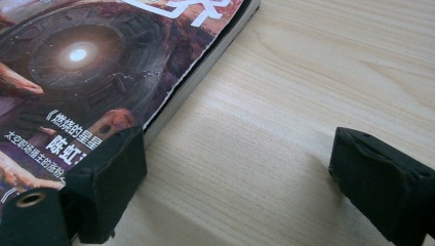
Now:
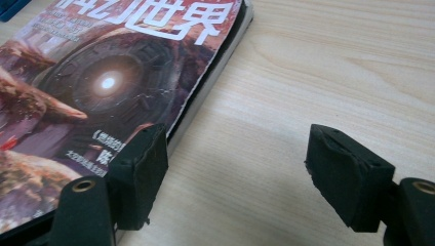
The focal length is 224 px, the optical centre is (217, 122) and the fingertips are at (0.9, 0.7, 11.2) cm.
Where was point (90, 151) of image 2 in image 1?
[40, 135]
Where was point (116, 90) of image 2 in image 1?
[86, 65]
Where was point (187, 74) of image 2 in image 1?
[178, 57]
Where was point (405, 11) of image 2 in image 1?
[425, 21]
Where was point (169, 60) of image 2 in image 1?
[158, 39]
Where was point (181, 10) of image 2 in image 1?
out of view
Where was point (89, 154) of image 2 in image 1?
[37, 138]
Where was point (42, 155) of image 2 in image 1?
out of view
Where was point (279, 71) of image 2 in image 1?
[285, 66]
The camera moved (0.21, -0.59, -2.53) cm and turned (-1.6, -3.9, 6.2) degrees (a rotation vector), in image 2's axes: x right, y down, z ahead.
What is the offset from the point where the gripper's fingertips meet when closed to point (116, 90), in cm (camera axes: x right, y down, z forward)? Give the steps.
Match in image 1: (86, 65)
Lens distortion: small
Without the rotation = (86, 65) rotated by (1.6, 3.9, -6.2) degrees = (99, 74)
Parallax in x = 99 − 116 = -17 px
Pixels from centre = 99 − 217 = -118 px
Depth = (focal length × move right − pixels from centre × move ahead) / parallax = (224 × 0.21 − (-118) × (-2.53)) / (-17) = (47.04 − 298.54) / (-17) = -251.5 / (-17) = 14.8 cm
Right of the camera = (x − centre x) × depth / focal length = (116 − 217) × 14.8 / 224 = -6.7 cm
Down from the camera = (y − centre y) × depth / focal length = (90 − 122) × 14.8 / 224 = -2.1 cm
Offset = (right, down, depth) − fingertips = (-6.7, -2.1, 14.8) − (0.9, 0.7, 11.2) = (-7.6, -2.8, 3.6) cm
Would closing now pinch that exact spot? no
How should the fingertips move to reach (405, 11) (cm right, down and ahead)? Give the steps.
Match in image 1: (425, 21)
Lens distortion: small
Without the rotation = (425, 21) rotated by (1.6, 3.9, -6.2) degrees = (445, -19)
Parallax in x = 445 − 405 = 40 px
Pixels from centre = 445 − 217 = 228 px
Depth = (focal length × move right − pixels from centre × move ahead) / parallax = (224 × 0.21 − 228 × (-2.53)) / 40 = (47.04 − (-576.84)) / 40 = 623.88 / 40 = 15.6 cm
Right of the camera ≈ 13.3 cm
Down from the camera ≈ -7.8 cm
Offset = (right, down, depth) − fingertips = (13.3, -7.8, 15.6) − (0.9, 0.7, 11.2) = (12.4, -8.5, 4.4) cm
Would closing now pinch that exact spot? no
